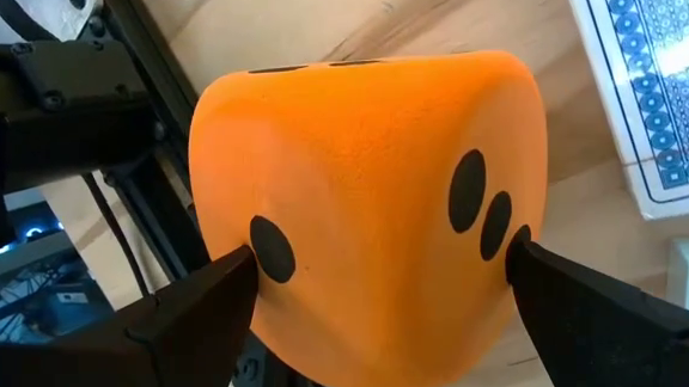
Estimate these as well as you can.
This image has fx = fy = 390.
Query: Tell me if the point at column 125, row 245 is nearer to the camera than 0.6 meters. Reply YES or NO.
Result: YES
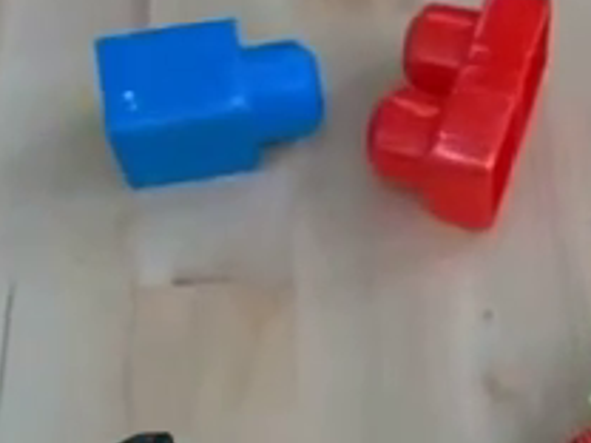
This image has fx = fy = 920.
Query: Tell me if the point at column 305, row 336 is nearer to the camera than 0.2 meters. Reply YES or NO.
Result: NO
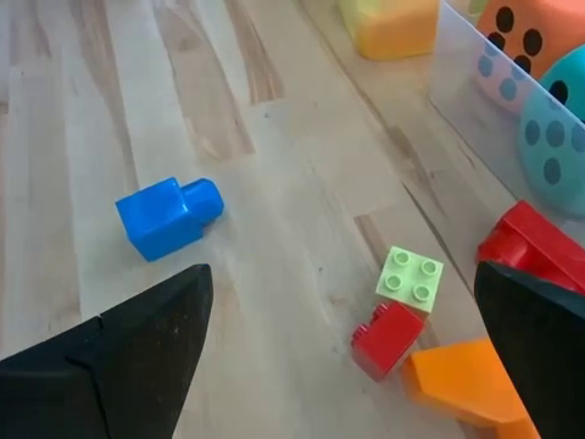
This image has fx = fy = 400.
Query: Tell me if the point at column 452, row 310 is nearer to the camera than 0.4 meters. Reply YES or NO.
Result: YES
